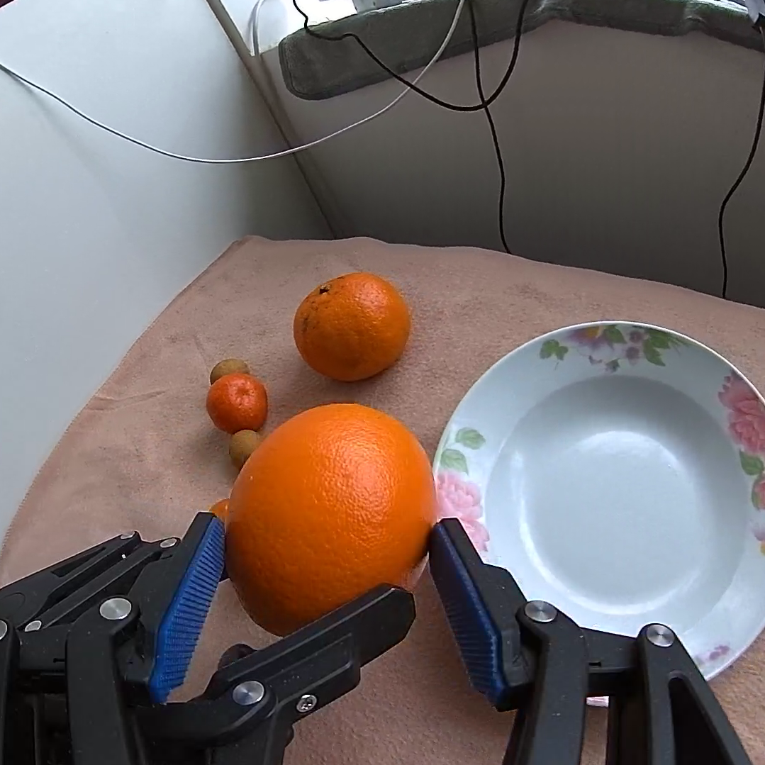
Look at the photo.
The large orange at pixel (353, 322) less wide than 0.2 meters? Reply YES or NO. YES.
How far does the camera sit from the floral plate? Roughly 0.177 meters.
